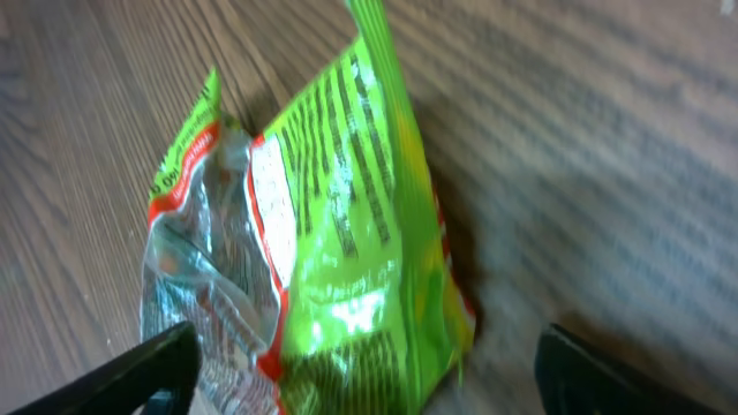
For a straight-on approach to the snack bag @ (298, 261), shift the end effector 0.020 m left and 0.011 m up.
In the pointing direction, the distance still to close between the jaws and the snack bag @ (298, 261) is 0.021 m.
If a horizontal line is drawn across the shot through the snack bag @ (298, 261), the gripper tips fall below it.
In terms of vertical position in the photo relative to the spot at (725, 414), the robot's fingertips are further up.
